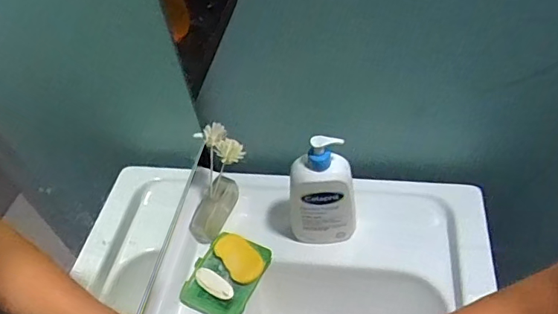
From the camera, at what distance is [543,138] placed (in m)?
0.653

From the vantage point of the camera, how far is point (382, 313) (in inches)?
28.68

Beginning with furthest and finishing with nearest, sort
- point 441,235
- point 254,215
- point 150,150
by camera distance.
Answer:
point 150,150 > point 254,215 > point 441,235

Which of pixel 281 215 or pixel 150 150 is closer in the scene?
pixel 281 215

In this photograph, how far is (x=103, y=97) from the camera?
79.4 cm

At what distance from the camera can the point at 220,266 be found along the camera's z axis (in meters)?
0.712

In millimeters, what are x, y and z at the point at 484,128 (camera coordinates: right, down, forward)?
(303, -42, 666)

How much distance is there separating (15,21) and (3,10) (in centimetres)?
2.6

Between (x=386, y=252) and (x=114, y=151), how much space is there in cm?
55.9

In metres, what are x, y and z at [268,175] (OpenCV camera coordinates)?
(-0.019, 0.033, 0.809)

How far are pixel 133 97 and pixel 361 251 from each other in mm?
458

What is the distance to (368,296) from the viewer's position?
720mm

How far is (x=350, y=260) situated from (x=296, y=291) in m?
0.107

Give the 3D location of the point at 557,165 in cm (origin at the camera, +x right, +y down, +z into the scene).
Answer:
(42.0, 1.3, 68.1)

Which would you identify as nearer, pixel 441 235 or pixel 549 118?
pixel 549 118

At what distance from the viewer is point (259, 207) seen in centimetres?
77.8

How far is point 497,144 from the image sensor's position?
2.249 ft

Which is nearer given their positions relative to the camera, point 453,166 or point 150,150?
point 453,166

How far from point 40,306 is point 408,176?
60.5 cm

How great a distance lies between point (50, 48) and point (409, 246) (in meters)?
0.661

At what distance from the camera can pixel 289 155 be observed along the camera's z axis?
2.565 ft

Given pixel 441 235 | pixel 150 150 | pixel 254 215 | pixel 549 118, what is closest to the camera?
pixel 549 118

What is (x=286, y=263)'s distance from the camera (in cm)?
71.5
